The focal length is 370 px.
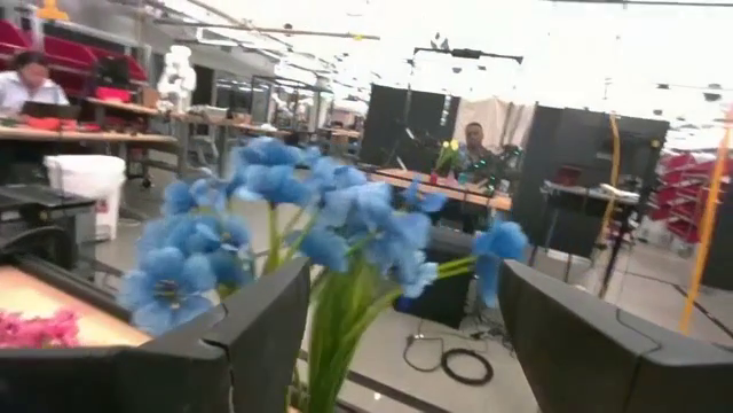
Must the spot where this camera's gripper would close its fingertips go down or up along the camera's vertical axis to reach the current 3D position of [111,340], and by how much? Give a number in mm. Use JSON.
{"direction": "down", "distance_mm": 146}

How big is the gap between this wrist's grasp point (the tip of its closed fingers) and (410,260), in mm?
70

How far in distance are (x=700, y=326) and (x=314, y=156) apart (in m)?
4.101

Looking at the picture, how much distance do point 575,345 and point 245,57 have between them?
5.369 metres

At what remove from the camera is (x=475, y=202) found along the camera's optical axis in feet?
7.980

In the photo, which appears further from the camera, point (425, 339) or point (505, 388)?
point (425, 339)

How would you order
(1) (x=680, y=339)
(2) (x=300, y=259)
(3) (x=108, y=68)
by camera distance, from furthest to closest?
(3) (x=108, y=68) → (2) (x=300, y=259) → (1) (x=680, y=339)

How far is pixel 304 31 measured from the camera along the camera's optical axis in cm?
461.2

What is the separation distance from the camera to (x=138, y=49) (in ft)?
14.795

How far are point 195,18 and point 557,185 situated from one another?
467.6 cm

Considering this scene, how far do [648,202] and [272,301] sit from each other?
2.765 metres

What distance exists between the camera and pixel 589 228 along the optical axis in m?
2.908

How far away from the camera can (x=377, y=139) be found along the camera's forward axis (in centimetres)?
353.9

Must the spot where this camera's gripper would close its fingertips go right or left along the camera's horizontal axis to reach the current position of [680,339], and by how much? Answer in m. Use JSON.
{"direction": "right", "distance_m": 0.042}

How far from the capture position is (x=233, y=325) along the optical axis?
6.4cm

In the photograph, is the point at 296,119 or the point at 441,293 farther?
the point at 296,119

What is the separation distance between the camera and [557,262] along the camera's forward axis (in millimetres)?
3186

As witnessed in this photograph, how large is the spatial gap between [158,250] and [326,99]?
4828 mm

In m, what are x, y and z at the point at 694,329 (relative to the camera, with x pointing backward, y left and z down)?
(-2.936, -2.616, 0.976)

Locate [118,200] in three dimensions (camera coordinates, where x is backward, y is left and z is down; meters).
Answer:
(-2.829, 1.931, -0.060)

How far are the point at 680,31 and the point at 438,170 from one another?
114.16 inches

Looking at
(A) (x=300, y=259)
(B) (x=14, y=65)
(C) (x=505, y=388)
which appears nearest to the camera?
(A) (x=300, y=259)

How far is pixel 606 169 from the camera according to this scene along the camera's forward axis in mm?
2379

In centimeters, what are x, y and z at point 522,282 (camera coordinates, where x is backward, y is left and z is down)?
(-8.9, -3.7, 1.8)

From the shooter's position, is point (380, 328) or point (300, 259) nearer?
point (300, 259)

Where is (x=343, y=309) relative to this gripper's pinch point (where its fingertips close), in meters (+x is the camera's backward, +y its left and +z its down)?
(-0.101, 0.025, 0.039)

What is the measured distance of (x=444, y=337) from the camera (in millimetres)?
2282
